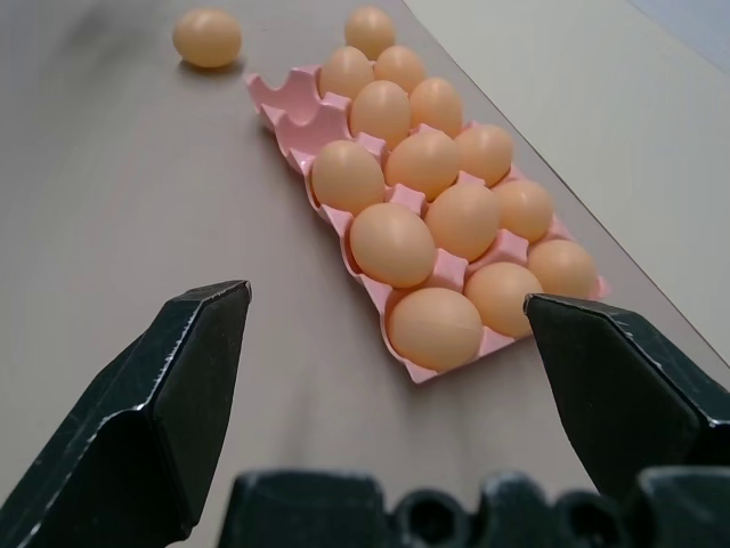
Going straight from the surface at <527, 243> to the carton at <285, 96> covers 19 centimetres.
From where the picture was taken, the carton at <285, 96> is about 31 centimetres away.
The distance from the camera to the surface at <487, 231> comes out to 24 centimetres.
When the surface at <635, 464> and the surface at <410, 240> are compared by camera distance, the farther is the surface at <410, 240>.
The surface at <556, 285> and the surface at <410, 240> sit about 8 centimetres from each other.
